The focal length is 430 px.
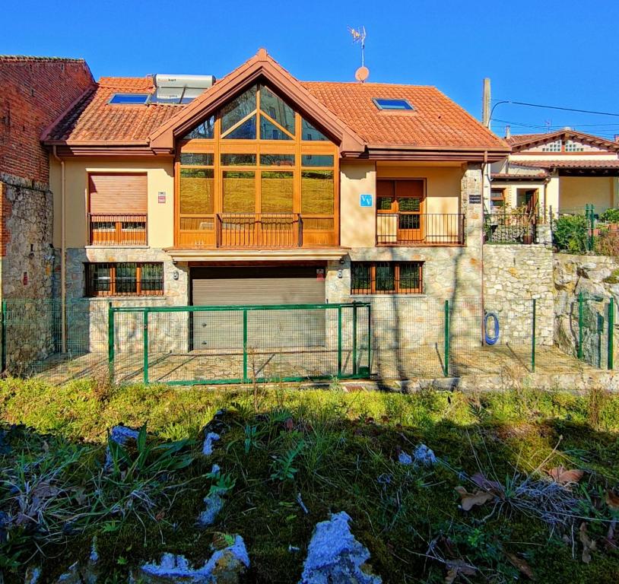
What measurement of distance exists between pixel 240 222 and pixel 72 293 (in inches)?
209

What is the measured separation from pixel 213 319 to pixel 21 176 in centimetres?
606

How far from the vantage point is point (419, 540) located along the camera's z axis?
117 inches

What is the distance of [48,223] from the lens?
1212 cm

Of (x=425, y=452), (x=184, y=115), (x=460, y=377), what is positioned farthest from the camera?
(x=184, y=115)

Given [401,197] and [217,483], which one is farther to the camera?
[401,197]

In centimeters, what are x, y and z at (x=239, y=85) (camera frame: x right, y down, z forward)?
(-199, -583, 1202)

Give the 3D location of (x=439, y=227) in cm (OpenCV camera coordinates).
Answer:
(434, -214, 1416)

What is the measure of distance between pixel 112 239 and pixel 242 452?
35.7 ft

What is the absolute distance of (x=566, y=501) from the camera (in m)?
3.35

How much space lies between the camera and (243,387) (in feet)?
28.7

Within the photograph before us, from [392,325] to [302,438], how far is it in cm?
950

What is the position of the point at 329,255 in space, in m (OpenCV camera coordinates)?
(0.59, -1.07, 12.36)

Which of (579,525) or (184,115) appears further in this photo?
(184,115)

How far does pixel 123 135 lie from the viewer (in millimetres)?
12422

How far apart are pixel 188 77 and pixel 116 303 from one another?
8348 millimetres

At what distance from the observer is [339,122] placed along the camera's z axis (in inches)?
480

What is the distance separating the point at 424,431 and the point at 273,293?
29.3 feet

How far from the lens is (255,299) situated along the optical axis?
1316 centimetres

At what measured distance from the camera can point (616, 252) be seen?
11906mm

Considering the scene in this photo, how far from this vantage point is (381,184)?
14.4m

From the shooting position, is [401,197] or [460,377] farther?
[401,197]

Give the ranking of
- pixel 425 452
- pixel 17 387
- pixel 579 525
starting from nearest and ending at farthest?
pixel 579 525 < pixel 425 452 < pixel 17 387
